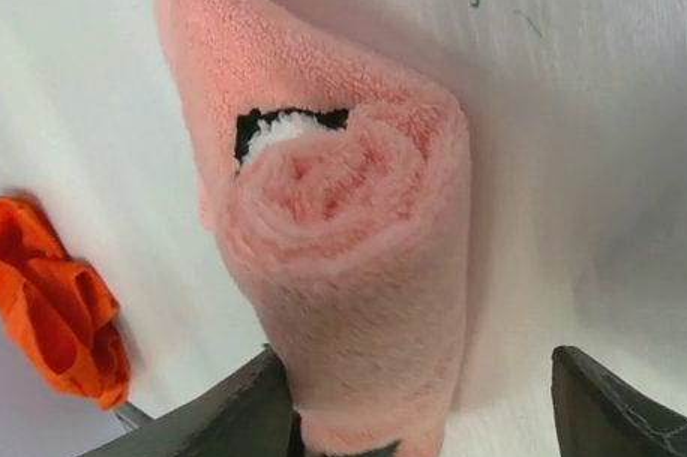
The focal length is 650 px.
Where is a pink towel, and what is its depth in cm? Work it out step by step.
Pixel: (327, 134)
Endpoints: (216, 237), (469, 178)
Size in the image = √((469 − 216)² + (237 − 178)²) = 260 px
Real size ≈ 5.3 cm
Depth = focal length × real size ÷ size in the image = 650 × 5.3 ÷ 260 = 13.2 cm
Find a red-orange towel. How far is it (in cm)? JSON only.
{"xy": [50, 294], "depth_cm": 51.0}
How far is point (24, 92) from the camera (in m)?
0.373
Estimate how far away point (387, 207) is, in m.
0.128
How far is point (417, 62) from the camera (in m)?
0.154
